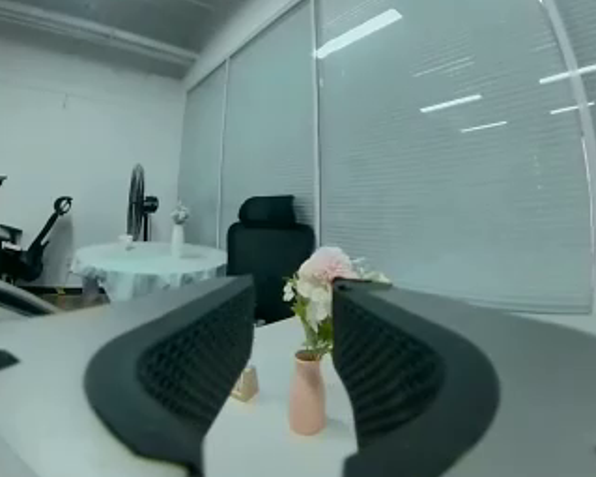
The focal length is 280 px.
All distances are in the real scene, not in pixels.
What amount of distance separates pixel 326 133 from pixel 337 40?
505mm

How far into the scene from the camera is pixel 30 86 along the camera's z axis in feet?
6.397

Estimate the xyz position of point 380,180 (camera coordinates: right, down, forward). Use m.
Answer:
(0.339, -0.225, 1.121)

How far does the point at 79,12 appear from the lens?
1.906 metres

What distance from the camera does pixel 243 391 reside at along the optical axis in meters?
0.531

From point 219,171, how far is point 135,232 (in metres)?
1.106

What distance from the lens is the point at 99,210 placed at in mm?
2575

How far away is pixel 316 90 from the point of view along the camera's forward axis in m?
1.319

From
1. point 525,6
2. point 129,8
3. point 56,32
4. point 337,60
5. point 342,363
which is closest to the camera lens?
point 342,363

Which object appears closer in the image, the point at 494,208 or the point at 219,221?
the point at 494,208

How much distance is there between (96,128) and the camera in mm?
2435

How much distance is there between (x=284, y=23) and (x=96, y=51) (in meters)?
2.451

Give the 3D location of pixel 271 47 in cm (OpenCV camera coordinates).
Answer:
(-17.9, -127.1, 159.5)

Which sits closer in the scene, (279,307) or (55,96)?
(279,307)

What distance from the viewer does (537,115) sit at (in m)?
0.654

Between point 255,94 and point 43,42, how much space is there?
8.835 ft

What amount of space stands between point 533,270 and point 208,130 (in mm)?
2493

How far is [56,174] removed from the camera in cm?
228.3

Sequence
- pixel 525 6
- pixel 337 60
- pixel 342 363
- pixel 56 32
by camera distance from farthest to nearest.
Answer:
pixel 56 32, pixel 337 60, pixel 525 6, pixel 342 363

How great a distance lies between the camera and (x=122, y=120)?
2.579m

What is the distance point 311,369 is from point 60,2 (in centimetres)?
389.3

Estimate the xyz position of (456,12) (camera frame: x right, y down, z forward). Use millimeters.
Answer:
(623, -789, 737)

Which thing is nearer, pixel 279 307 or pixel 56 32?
pixel 279 307
